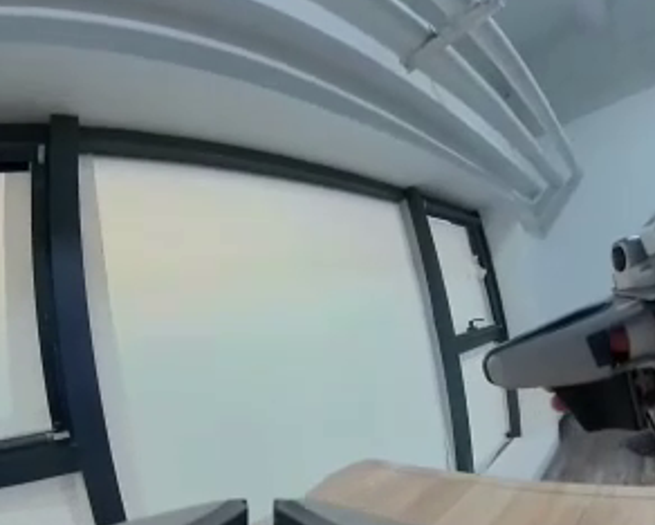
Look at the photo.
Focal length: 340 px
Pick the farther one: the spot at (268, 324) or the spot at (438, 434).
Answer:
the spot at (438, 434)
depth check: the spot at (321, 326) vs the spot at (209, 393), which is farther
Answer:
the spot at (321, 326)
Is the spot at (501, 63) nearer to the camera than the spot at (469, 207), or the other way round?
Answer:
the spot at (501, 63)
